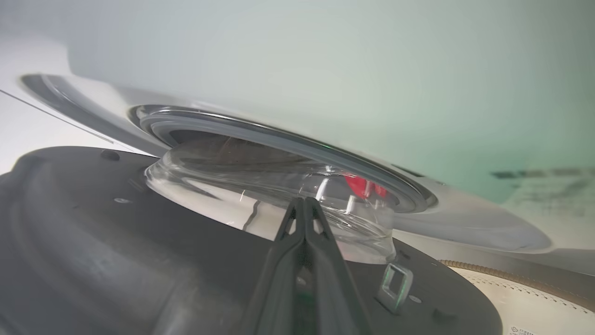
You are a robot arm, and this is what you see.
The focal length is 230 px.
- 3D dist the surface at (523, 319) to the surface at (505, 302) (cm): 3
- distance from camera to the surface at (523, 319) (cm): 35
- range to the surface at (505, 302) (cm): 36
